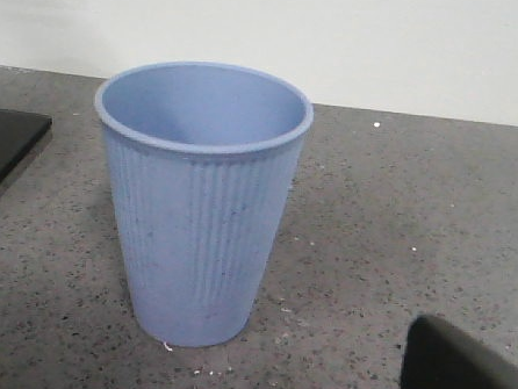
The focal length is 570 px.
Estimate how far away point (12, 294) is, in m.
0.28
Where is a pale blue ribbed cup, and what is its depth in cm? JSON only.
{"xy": [204, 136], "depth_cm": 25.3}
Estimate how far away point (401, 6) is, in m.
0.45
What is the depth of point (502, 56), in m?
0.47
